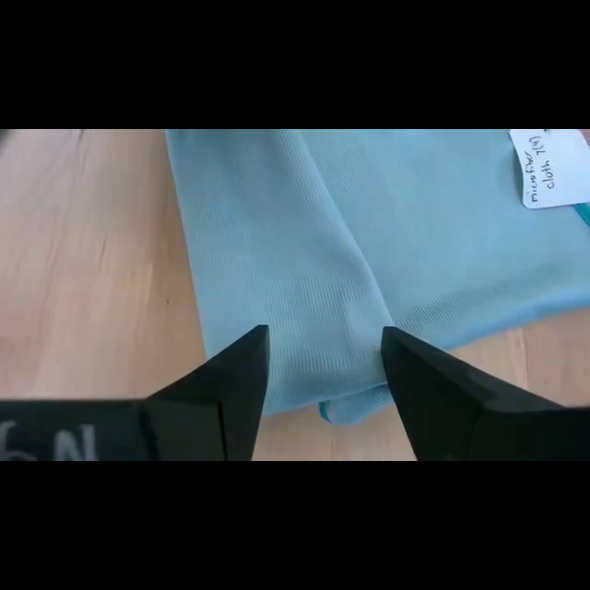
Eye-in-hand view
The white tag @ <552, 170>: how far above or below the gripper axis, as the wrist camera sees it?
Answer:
up by 6 cm
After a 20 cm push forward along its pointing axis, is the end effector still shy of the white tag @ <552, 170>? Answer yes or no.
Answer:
no
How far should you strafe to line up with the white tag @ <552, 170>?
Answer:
right by 13 cm
